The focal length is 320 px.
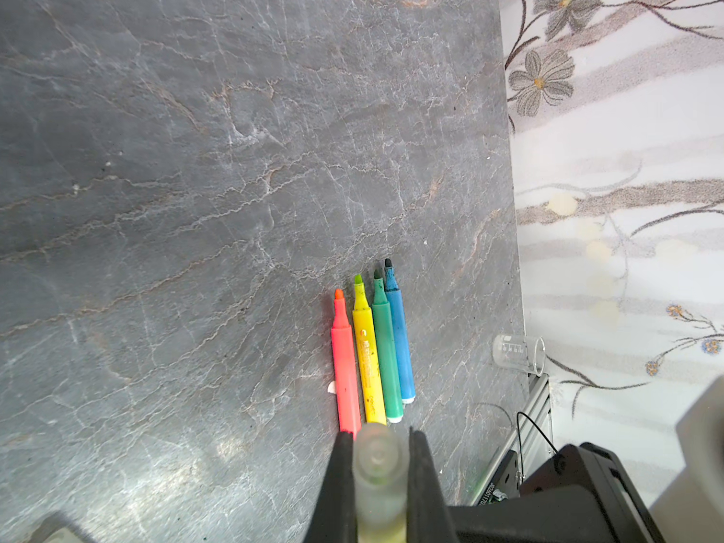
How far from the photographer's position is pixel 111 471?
15.1 centimetres

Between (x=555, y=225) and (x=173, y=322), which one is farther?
(x=555, y=225)

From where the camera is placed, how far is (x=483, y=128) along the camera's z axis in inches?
16.92

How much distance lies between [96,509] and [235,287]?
0.344 ft

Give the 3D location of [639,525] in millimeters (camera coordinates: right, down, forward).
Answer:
(102, 87, 113)

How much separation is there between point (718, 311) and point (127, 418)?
694mm

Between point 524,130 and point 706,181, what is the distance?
0.268m

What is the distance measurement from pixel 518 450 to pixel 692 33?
23.88 inches

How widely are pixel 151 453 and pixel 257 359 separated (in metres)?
0.061

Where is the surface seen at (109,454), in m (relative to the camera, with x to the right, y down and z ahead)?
(-0.111, 0.075, 0.151)

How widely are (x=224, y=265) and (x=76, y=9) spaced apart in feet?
0.386

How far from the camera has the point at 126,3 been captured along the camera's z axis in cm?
15.2

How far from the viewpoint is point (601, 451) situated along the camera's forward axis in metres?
0.135

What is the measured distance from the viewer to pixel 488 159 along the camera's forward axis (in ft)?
1.451

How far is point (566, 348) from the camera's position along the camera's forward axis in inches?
23.58

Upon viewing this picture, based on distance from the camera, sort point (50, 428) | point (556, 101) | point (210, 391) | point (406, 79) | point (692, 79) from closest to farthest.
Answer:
point (50, 428)
point (210, 391)
point (406, 79)
point (692, 79)
point (556, 101)

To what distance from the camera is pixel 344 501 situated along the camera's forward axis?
0.225 feet

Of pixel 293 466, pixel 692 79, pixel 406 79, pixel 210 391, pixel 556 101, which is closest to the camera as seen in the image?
pixel 210 391

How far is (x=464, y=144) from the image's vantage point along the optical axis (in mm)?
390

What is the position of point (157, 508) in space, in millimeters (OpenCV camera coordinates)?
(-97, 106, 163)

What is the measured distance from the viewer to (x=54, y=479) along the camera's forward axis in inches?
5.46

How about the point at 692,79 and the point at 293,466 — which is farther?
the point at 692,79

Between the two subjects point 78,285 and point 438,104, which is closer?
point 78,285
